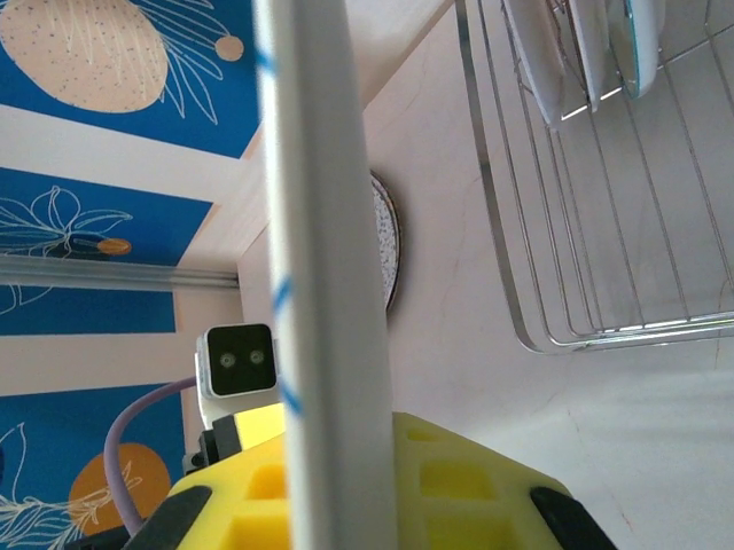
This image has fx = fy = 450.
- Depth to the rack located at (574, 287), please. Report lengths in millimetres. Leave out the unit.
= 414
- distance the rack located at (574, 287) and the point at (186, 249)
Report lengths in millimetres. Leave out the unit.
= 783
- how far apart the point at (486, 217) and the point at (326, 457)
Report lengths in millimetres. Leave out the unit.
= 475
- Is the point at (422, 347) nearer the camera than the point at (189, 222), or is it the reverse?
= point at (422, 347)
